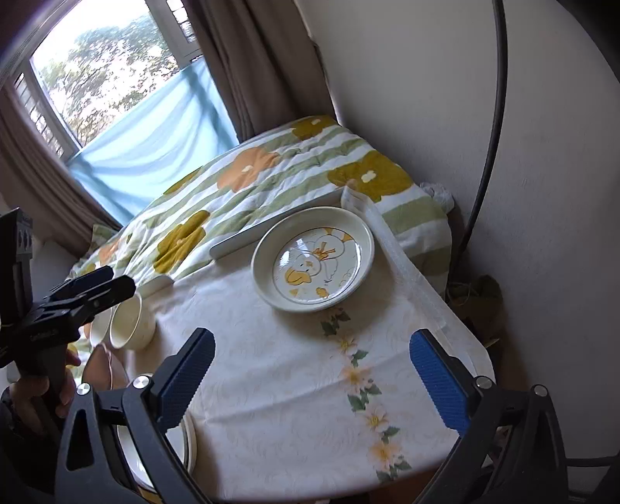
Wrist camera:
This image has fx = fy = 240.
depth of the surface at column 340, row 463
Roughly 18 cm from the viewpoint.

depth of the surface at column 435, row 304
Roughly 21 cm from the viewpoint.

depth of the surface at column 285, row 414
Roughly 23 cm from the viewpoint.

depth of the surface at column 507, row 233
Roughly 46 cm from the viewpoint.

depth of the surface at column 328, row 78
Roughly 87 cm from the viewpoint.

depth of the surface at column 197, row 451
Roughly 22 cm from the viewpoint.

